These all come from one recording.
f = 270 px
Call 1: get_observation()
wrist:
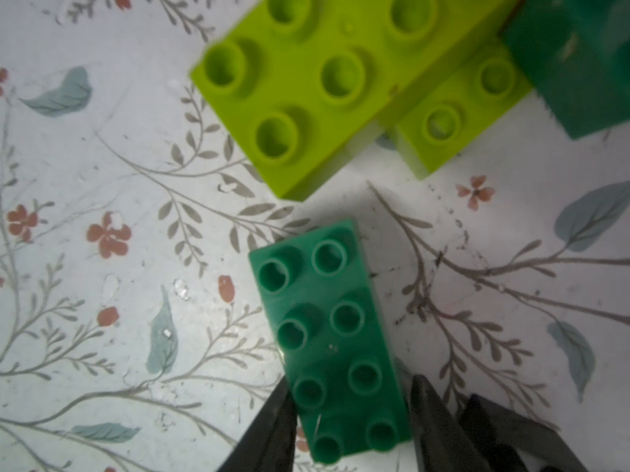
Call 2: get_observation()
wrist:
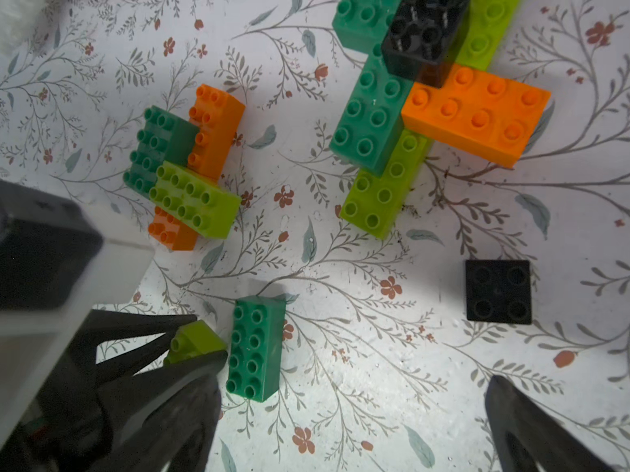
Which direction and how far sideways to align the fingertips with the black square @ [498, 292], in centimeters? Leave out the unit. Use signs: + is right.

+7.7

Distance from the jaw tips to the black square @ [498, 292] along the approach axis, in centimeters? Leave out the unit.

5.6

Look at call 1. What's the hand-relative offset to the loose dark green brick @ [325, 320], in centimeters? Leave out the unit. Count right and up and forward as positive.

(-0.9, +3.5, -0.4)

